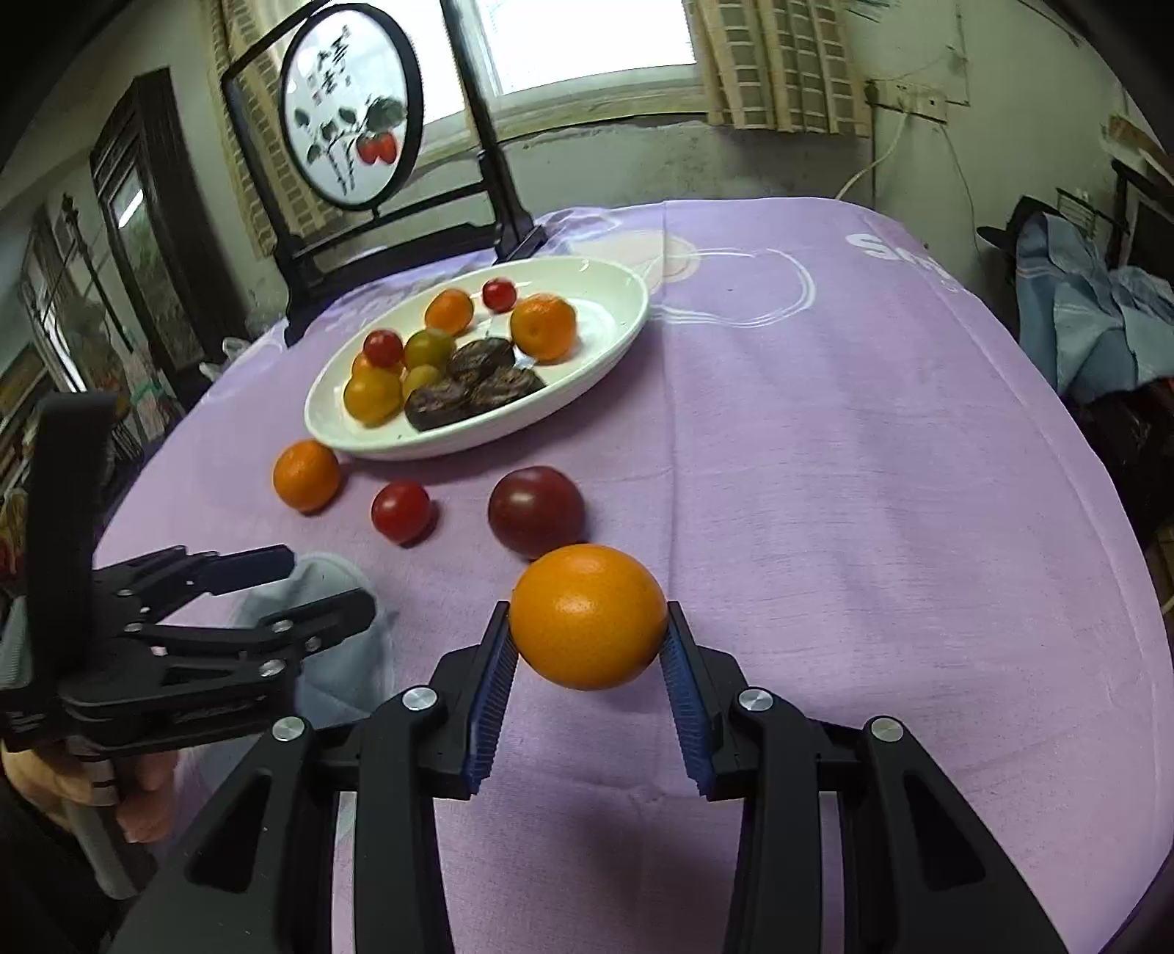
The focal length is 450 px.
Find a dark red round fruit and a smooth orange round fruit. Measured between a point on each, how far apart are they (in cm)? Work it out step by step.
Dark red round fruit: at (536, 505), depth ≈ 17.2 cm
Smooth orange round fruit: at (588, 614), depth ≈ 9.7 cm
Offset across the image ≈ 3.1 cm
Depth offset = 17.2 - 9.7 = 7.5 cm
Distance = √(offset across the image² + depth offset²) = √(3.1² + 7.5²) = 8.1 cm
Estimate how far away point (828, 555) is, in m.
0.16
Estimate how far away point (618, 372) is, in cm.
26.9
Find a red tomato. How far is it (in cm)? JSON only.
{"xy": [381, 346], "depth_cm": 26.4}
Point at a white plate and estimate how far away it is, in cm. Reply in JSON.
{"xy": [609, 296], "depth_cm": 31.4}
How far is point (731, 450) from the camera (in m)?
0.21
